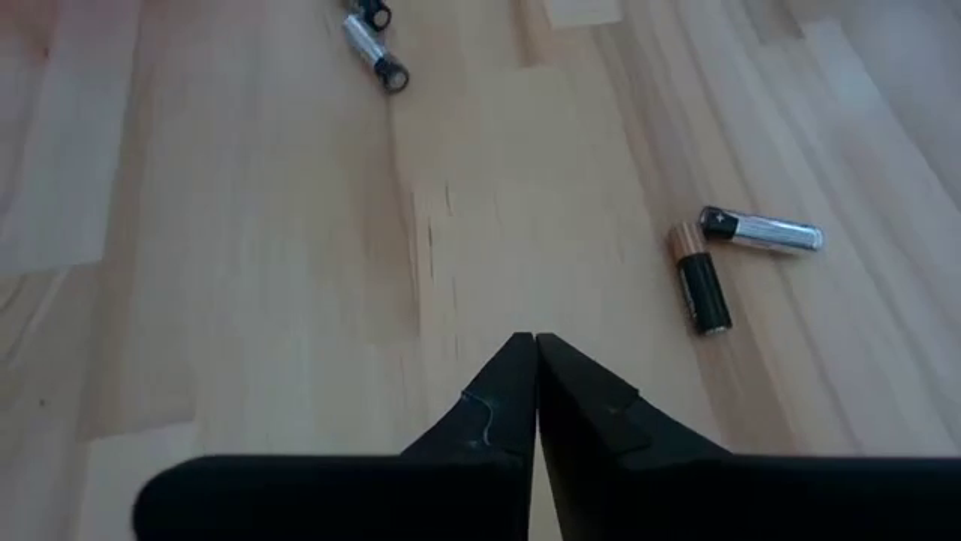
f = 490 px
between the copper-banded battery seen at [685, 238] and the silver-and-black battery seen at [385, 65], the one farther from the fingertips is the silver-and-black battery.
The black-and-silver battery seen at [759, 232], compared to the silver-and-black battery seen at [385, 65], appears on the right side in the image.
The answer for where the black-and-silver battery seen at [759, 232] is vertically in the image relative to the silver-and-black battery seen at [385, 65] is down.
